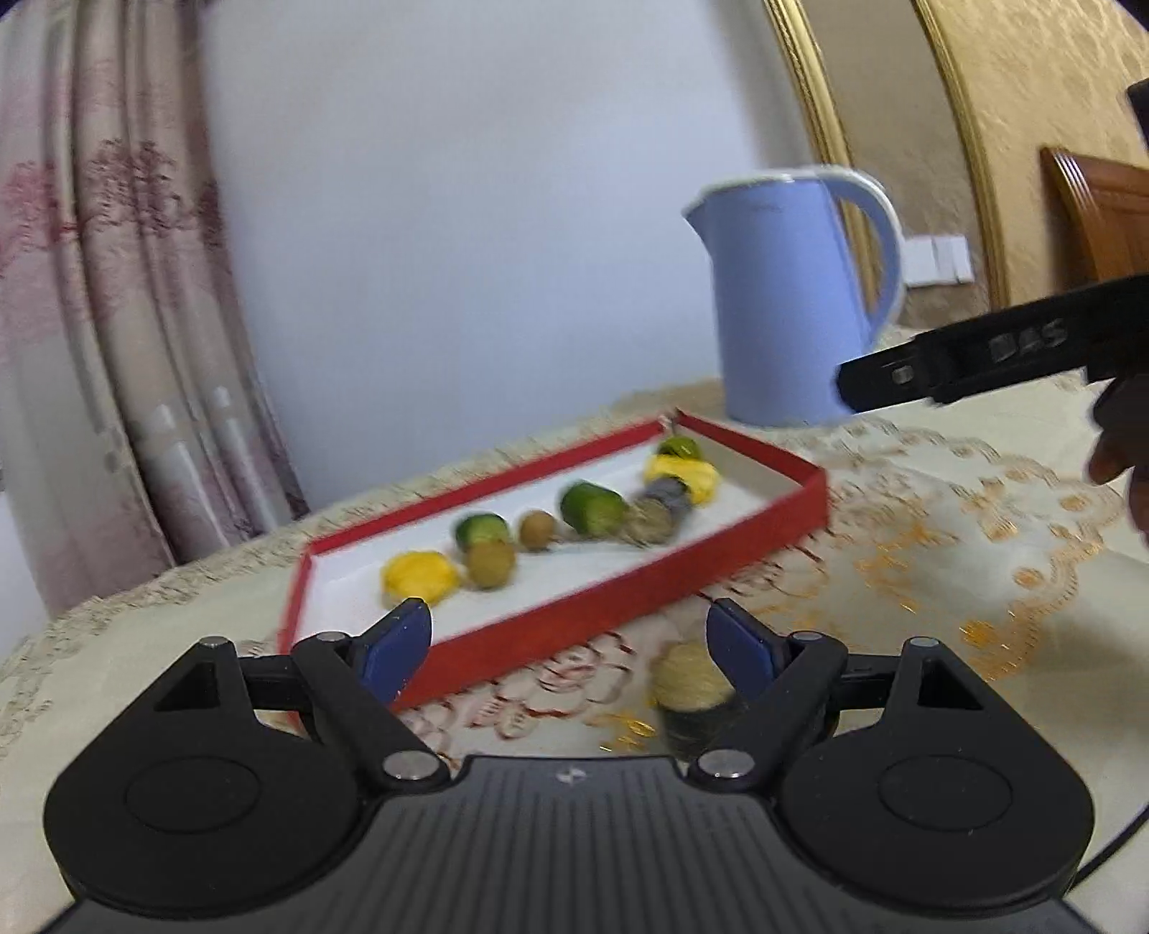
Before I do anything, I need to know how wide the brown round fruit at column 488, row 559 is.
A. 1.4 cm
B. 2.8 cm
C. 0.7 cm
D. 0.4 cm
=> B
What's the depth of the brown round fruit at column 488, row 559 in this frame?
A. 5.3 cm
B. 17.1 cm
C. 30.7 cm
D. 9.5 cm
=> C
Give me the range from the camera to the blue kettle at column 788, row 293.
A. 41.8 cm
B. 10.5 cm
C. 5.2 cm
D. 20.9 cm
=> A
